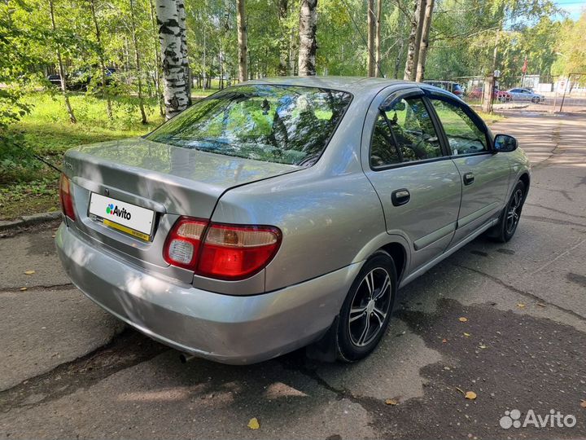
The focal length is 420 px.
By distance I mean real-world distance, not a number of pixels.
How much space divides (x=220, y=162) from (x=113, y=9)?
38.4 feet

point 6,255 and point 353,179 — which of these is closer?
point 353,179

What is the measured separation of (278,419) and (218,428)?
0.30 m

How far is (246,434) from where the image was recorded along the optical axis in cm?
204

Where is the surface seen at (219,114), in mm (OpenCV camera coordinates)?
(-515, -737, 2973)

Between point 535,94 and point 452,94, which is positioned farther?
point 535,94

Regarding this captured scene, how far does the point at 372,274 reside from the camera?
2582mm

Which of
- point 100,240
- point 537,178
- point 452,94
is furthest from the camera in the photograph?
point 537,178

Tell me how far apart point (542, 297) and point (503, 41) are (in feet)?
58.3

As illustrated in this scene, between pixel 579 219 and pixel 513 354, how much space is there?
402 centimetres

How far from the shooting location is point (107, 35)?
39.7 feet

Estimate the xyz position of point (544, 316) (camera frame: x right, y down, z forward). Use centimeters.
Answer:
(196, 75, 330)

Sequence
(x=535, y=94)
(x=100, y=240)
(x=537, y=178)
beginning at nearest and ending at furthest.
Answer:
(x=100, y=240) → (x=537, y=178) → (x=535, y=94)

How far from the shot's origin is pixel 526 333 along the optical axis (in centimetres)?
305

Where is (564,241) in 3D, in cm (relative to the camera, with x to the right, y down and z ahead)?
(318, 25, 498)

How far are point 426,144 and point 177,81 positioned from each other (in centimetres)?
481

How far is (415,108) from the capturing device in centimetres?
318

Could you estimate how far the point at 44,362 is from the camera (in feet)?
8.16

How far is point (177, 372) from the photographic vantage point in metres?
2.45

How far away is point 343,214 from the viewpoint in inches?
86.7

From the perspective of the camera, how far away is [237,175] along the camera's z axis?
81.1 inches

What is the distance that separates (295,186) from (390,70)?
47.9 m

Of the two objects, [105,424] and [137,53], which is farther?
[137,53]
